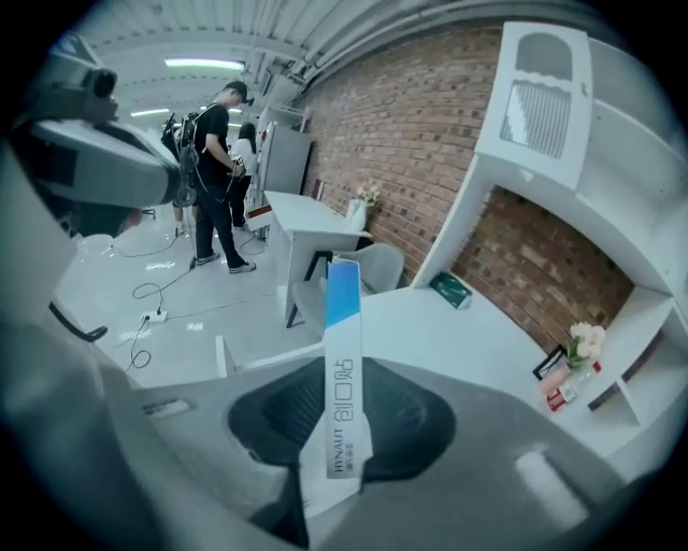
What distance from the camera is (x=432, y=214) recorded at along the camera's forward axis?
31.24 inches

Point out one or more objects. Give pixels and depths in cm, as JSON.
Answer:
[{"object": "slim box", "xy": [342, 367], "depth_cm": 9.4}]

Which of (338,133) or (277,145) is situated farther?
(277,145)

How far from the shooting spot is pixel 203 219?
1298 mm

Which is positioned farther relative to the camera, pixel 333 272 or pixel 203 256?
pixel 203 256

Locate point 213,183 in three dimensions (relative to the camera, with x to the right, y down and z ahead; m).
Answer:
(-1.059, -0.732, 1.004)

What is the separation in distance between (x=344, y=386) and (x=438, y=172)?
1021mm

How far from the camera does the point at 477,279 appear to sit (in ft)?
2.069

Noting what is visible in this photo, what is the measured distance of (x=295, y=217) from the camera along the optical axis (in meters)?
1.014

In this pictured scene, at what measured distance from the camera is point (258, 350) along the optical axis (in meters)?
0.996

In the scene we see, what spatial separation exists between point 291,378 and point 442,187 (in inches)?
38.86

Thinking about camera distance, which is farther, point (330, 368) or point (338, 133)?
point (338, 133)

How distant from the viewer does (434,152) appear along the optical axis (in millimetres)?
711

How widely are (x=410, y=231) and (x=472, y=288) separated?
1.556 ft

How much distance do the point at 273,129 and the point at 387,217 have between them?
181.5 centimetres

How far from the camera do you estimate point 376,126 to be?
1.001m

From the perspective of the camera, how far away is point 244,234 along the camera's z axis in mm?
2243

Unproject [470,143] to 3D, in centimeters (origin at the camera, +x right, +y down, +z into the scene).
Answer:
(62.1, -64.2, 54.9)
